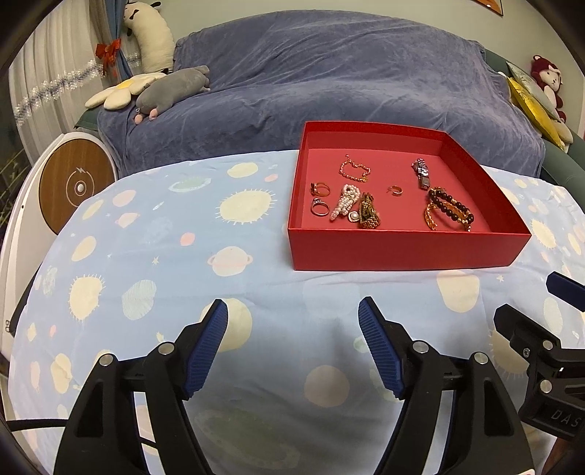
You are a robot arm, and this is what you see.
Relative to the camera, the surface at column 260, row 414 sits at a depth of 12 cm.
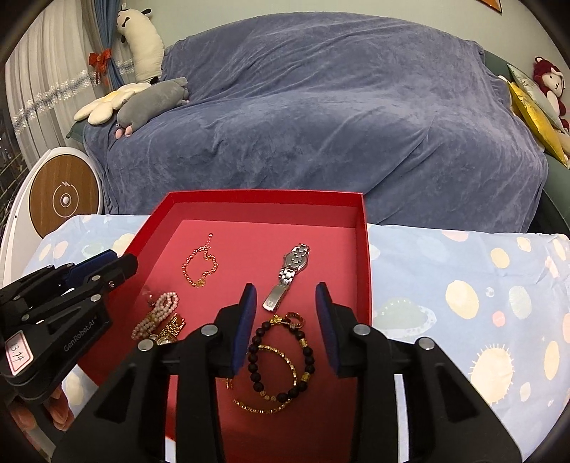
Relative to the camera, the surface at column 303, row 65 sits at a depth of 78 cm.
